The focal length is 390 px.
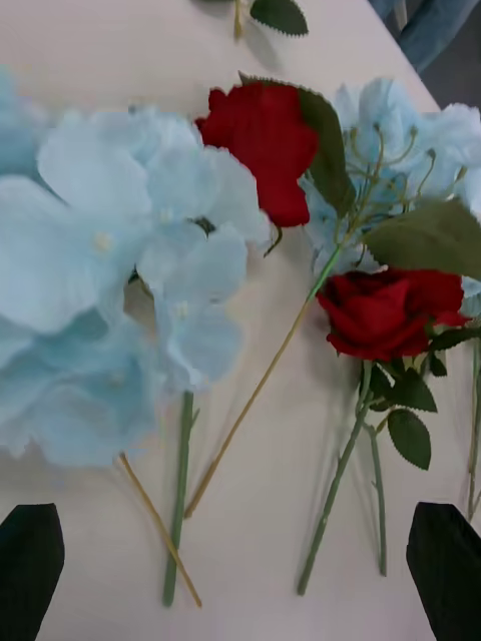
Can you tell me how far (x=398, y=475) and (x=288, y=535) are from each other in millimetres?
173

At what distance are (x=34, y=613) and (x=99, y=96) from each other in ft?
0.763

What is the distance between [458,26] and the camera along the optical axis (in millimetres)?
1392

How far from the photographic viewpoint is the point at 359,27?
15.28 inches

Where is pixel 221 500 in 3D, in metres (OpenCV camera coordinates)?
(-0.011, 0.122, 0.266)

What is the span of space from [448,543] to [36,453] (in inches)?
7.11

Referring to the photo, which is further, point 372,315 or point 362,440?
point 362,440

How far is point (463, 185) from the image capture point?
246 mm

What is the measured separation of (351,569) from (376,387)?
6.93 inches

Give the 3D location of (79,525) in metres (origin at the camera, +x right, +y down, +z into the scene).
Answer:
(-0.083, 0.108, 0.205)

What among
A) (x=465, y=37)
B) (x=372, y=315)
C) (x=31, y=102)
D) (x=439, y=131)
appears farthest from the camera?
(x=465, y=37)

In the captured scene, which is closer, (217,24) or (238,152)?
(238,152)

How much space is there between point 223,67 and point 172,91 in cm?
5.3

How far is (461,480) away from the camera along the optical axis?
52.9cm

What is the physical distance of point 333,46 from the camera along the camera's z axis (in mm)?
358

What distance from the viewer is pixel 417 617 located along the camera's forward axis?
443 mm

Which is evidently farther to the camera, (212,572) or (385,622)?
(385,622)

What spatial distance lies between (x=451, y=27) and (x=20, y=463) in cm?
184.1

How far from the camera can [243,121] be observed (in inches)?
8.14

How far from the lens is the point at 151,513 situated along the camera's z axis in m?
0.232

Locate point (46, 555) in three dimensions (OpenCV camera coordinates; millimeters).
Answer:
(-48, 59, 97)

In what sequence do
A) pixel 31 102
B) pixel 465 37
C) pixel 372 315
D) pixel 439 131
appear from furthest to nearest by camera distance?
pixel 465 37 → pixel 372 315 → pixel 439 131 → pixel 31 102

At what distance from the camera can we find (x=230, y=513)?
0.271 metres
